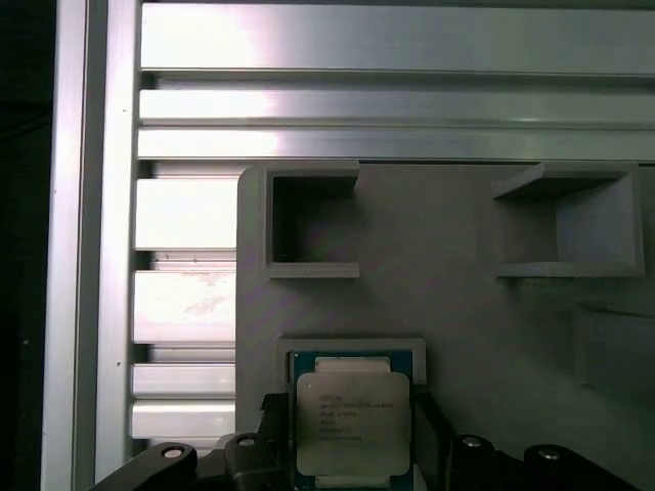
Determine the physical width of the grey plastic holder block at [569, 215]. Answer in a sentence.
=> Measured across, the grey plastic holder block at [569, 215] comes to 5.0 cm.
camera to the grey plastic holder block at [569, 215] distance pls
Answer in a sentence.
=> Measured from the camera, the grey plastic holder block at [569, 215] is 16.1 cm away.
